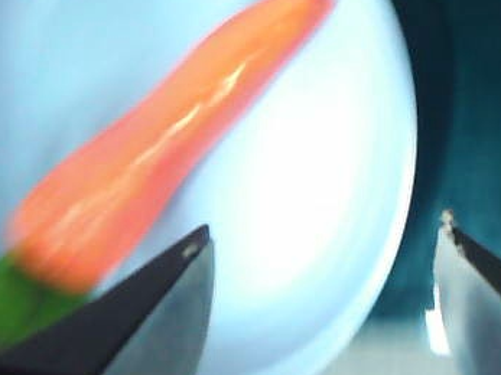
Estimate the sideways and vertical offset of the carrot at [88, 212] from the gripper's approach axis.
Left: 77 millimetres; down: 33 millimetres
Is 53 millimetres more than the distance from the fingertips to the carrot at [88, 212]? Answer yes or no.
No
